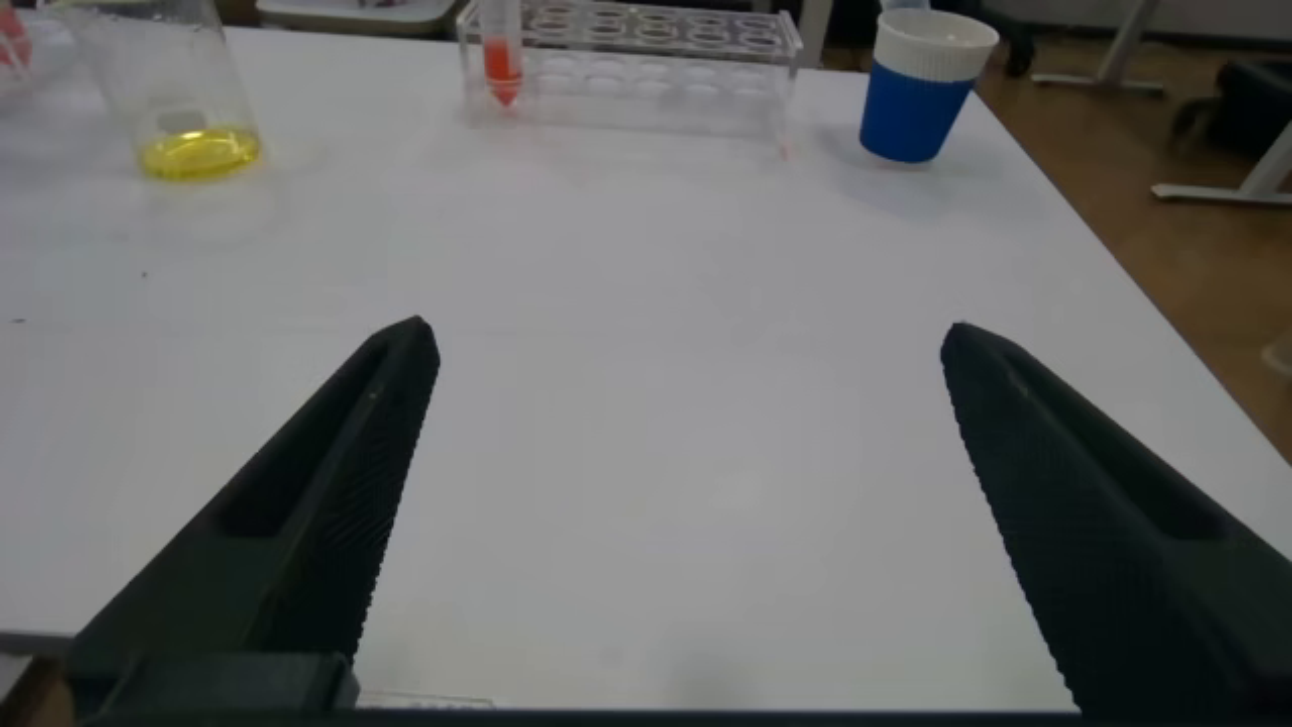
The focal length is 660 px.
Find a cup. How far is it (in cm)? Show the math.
Position in the image: (935, 43)
Edges: (871, 78), (967, 94)
Span in pixels = √((967 - 871)² + (94 - 78)²) = 97 px
True span ≈ 6.4 cm
Depth = focal length × true span / span in pixels = 660 × 6.4 / 97 = 43.5 cm
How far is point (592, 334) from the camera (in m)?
0.34
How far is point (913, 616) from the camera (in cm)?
23.9
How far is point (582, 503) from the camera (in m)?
0.27
